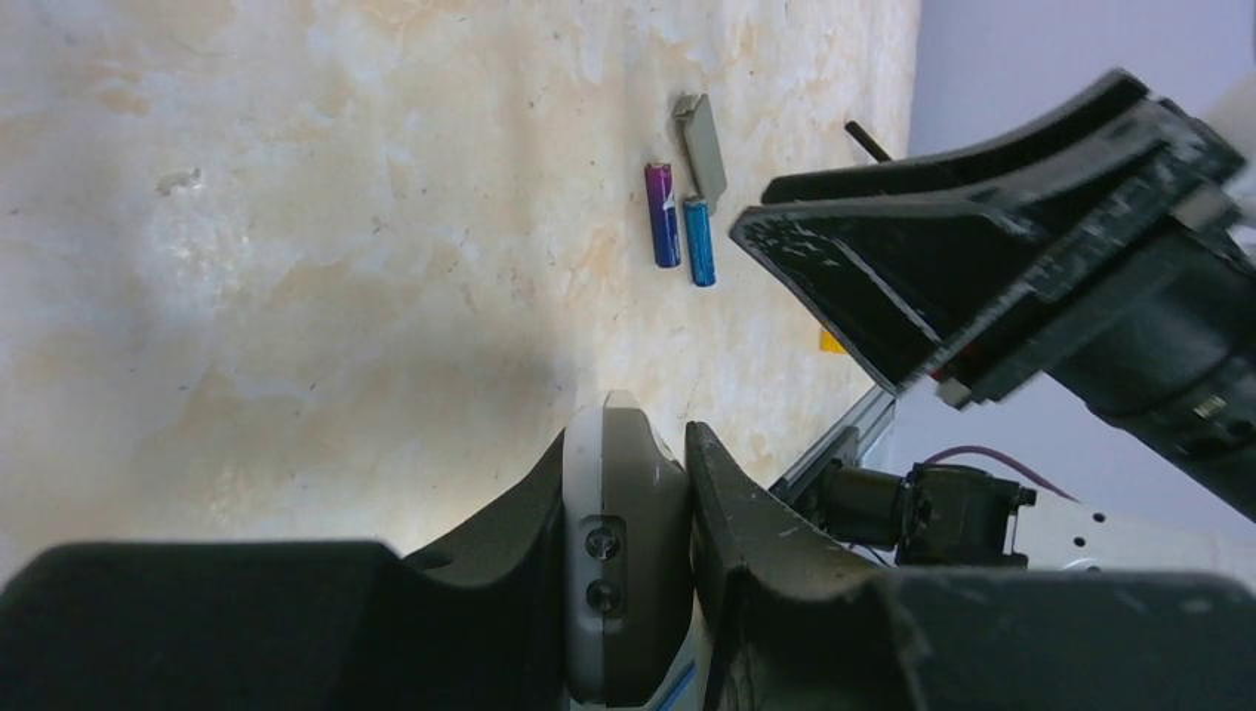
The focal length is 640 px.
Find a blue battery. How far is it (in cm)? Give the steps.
Location: (695, 206)
Edges: (694, 199), (705, 286)
Apparent span = sqrt((705 - 694)^2 + (286 - 199)^2) = 88 px
True span: about 4.1 cm
Distance = focal length * true span / apparent span = 640 * 4.1 / 88 = 29.8 cm
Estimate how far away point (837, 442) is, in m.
0.577
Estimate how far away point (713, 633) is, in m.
0.090
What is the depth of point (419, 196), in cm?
17.1
